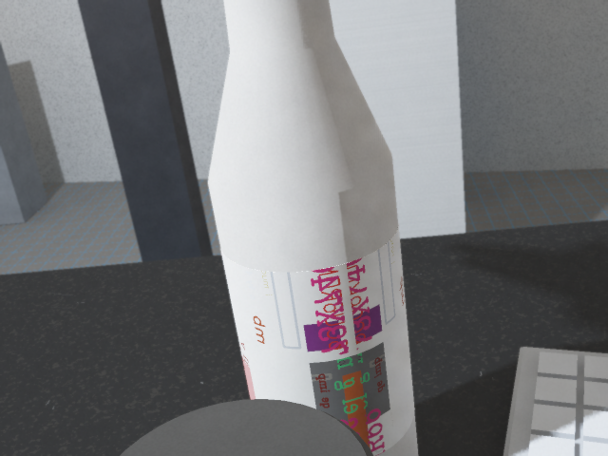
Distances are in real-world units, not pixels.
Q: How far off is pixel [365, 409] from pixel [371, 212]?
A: 0.068 metres
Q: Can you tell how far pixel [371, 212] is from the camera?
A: 0.212 metres
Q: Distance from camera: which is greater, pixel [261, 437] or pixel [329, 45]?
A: pixel [329, 45]
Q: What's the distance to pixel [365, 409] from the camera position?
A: 0.234 metres
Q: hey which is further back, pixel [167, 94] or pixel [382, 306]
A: pixel [167, 94]
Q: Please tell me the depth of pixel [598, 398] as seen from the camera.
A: 0.288 metres
